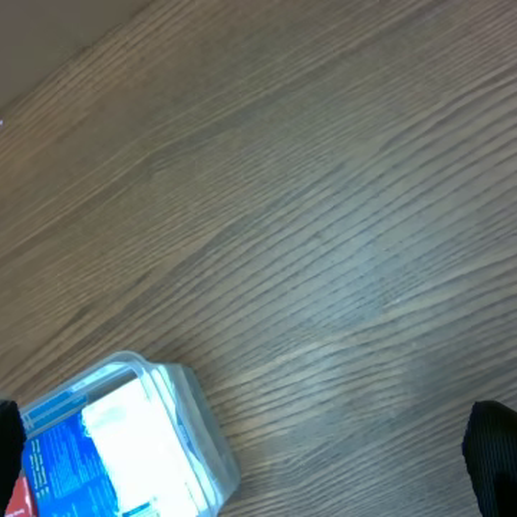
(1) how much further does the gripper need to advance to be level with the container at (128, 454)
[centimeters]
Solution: 18.8 centimeters.
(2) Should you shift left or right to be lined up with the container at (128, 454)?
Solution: Left.
